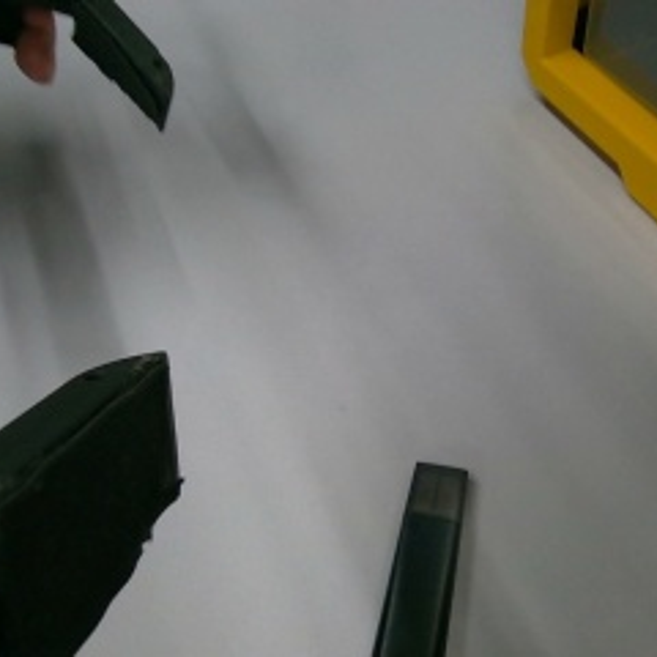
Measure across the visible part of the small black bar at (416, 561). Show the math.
True size: about 1.7 cm
Edges: (394, 557), (456, 570)
Size in the image = sqrt((456 - 394)^2 + (570 - 557)^2) = 63 px
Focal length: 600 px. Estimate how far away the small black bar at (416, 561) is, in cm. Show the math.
Distance from the camera = focal length * true size / size in the image = 600 * 1.7 / 63 = 16.2 cm
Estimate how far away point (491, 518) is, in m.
0.174
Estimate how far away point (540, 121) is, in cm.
26.4
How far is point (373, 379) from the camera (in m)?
0.201
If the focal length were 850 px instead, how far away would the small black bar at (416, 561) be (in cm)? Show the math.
Distance from the camera = focal length * true size / size in the image = 850 * 1.7 / 63 = 22.9 cm
